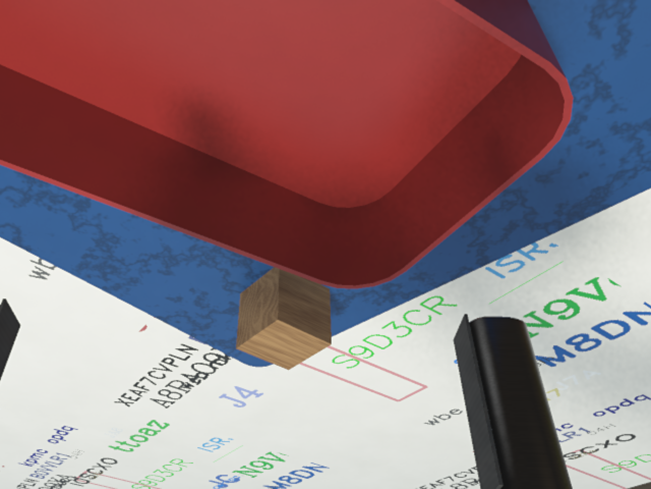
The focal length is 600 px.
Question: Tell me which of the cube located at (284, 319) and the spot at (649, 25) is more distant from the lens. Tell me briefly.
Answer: Farther: the cube located at (284, 319)

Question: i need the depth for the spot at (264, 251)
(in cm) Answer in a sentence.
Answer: I'd estimate 25.8 centimeters.

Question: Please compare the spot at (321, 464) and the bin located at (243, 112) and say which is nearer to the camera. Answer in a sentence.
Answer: That would be the bin located at (243, 112).

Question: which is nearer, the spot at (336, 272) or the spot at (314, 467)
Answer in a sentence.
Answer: It looks like the spot at (336, 272) is nearer.

